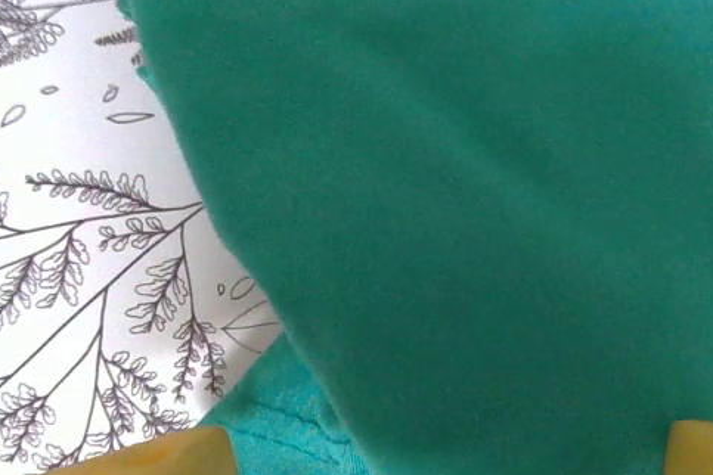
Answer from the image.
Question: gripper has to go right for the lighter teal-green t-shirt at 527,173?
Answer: Yes

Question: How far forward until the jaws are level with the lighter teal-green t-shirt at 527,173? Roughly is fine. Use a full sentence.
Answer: Looking down the gripper's axis, the fingertips are behind the lighter teal-green t-shirt at 527,173 by 3 cm.

